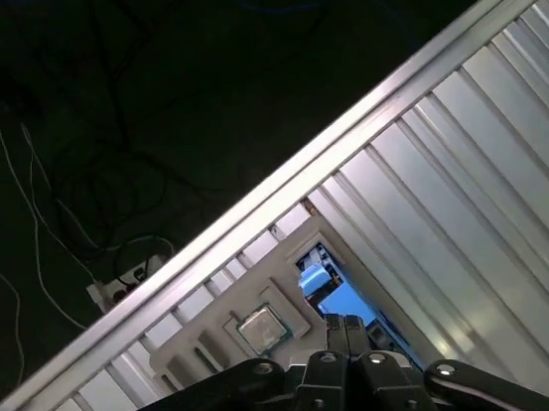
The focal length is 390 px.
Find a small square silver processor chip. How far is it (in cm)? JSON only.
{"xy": [261, 330], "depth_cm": 34.8}
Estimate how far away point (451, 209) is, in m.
0.379
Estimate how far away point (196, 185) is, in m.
1.203
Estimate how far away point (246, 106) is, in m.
1.215
